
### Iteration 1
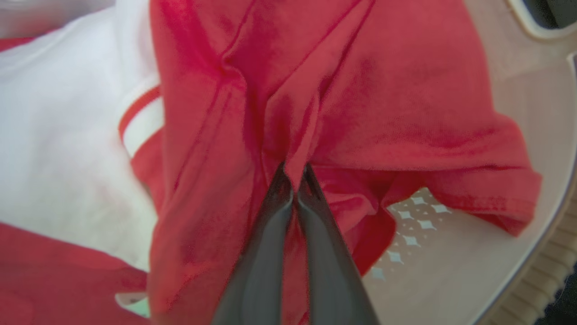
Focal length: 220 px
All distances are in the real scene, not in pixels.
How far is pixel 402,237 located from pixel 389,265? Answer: 1.8 cm
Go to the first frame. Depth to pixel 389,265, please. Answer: 11.4 cm

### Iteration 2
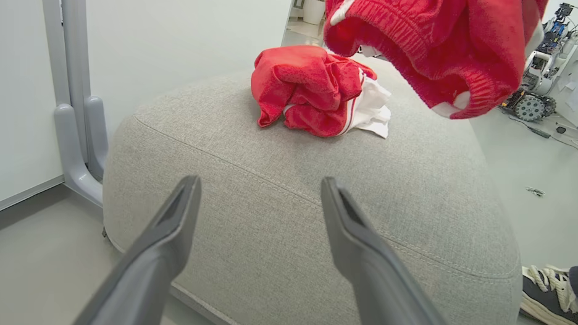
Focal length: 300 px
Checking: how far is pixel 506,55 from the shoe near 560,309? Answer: 78.3 cm
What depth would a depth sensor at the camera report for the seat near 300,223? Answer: 31.7 cm
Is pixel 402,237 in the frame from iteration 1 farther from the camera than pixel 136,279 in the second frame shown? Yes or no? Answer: yes
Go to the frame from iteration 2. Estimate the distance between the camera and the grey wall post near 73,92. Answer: 54.6 cm
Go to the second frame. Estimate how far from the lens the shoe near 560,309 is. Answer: 70.3 cm
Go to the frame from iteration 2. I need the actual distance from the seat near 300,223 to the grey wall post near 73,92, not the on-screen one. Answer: 53.2 cm
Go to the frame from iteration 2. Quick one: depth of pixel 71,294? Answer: 45.5 cm
